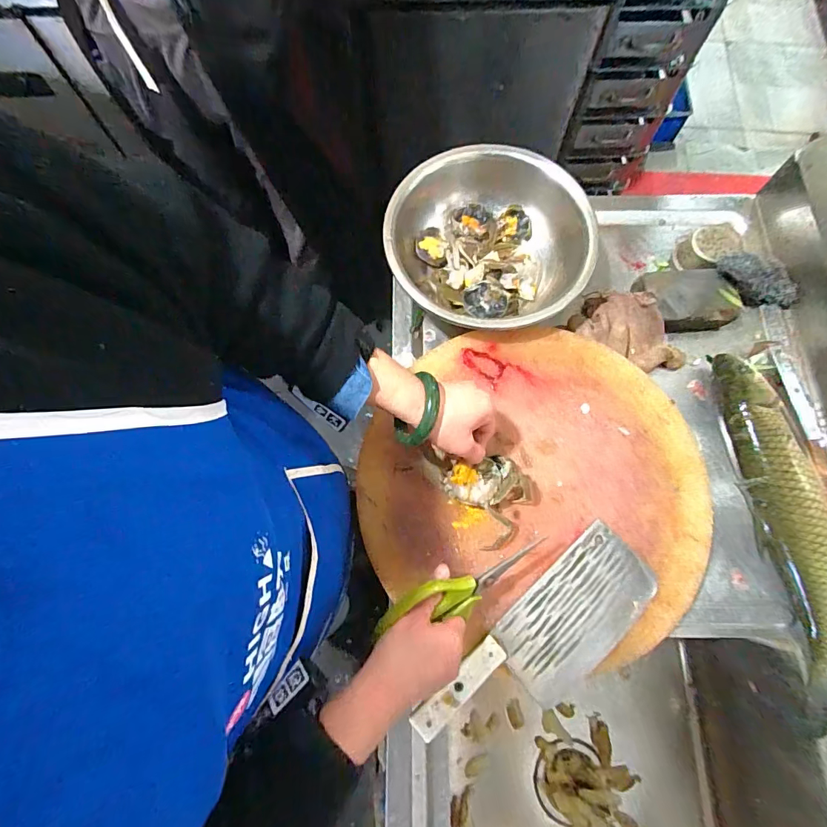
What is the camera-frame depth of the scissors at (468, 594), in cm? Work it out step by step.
Edges: (376, 638), (542, 541)
Real span parallel to the image plane ≈ 19.2 cm
Apparent span = √((542 − 376)² + (638 − 541)²) = 192 px
Focal length ≈ 440 px
Distance = focal length × real span ÷ apparent span = 440 × 19.2 ÷ 192 = 44.0 cm
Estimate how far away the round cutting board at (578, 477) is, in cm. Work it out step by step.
Edges: (355, 494), (711, 494)
Real span parallel to the image plane ≈ 42.1 cm
Apparent span = 711 − 355 = 356 px
Distance = focal length × real span ÷ apparent span = 440 × 42.1 ÷ 356 = 52.0 cm
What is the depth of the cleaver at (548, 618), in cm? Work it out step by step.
Edges: (622, 541), (425, 742)
Real span parallel to the image plane ≈ 29.9 cm
Apparent span = √((622 − 425)² + (742 − 541)²) = 281 px
Distance = focal length × real span ÷ apparent span = 440 × 29.9 ÷ 281 = 46.8 cm
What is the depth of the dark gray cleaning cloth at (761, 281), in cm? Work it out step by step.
Edges: (734, 253), (783, 309)
Real span parallel to the image plane ≈ 10.4 cm
Apparent span = √((783 − 734)² + (309 − 253)²) = 74 px
Distance = focal length × real span ÷ apparent span = 440 × 10.4 ÷ 74 = 61.8 cm
